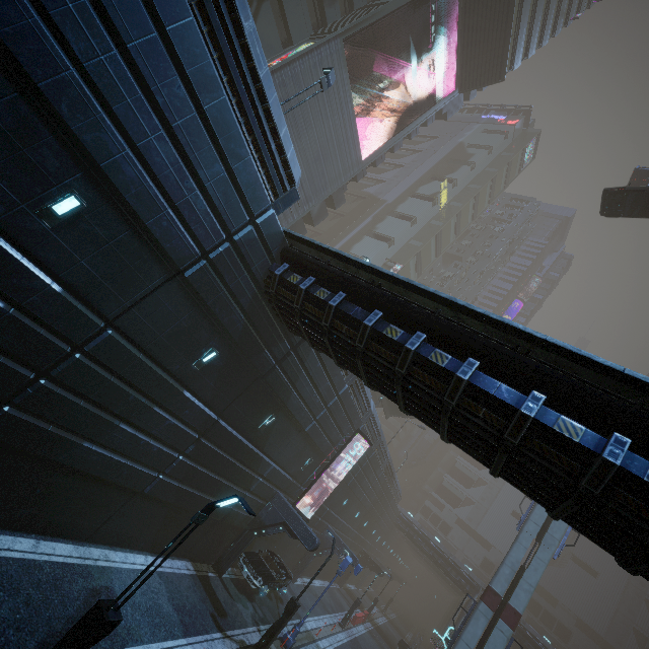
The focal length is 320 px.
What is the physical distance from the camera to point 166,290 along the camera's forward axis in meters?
9.52

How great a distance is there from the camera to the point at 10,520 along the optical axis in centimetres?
927

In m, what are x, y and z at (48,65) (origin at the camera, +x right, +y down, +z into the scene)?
(-5.07, -4.75, 5.95)

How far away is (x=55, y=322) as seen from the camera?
7.77m

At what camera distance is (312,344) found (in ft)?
38.7

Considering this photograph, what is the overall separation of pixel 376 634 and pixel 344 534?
1376cm

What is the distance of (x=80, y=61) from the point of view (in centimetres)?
621

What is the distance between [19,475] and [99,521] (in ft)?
12.6

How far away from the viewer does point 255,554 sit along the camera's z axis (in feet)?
62.9

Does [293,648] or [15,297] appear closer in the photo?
[15,297]

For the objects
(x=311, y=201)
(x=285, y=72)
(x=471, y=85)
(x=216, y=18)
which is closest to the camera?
(x=216, y=18)

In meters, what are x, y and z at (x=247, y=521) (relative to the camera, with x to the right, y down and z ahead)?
(-4.31, 11.10, 18.27)

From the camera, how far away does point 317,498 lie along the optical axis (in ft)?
75.0

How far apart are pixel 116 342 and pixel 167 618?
34.9 ft

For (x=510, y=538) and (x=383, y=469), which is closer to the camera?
(x=383, y=469)

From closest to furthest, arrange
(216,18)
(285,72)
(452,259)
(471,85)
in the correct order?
(216,18)
(285,72)
(471,85)
(452,259)

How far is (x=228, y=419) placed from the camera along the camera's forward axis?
45.3 feet

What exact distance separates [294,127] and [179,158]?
55.0 feet

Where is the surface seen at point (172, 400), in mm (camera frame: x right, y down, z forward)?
(-5187, 2585, 11102)

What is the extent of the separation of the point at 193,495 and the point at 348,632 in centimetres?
2532

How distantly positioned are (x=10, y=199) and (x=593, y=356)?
38.3 ft

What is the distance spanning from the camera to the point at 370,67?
137 feet

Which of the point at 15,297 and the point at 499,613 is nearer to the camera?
the point at 15,297
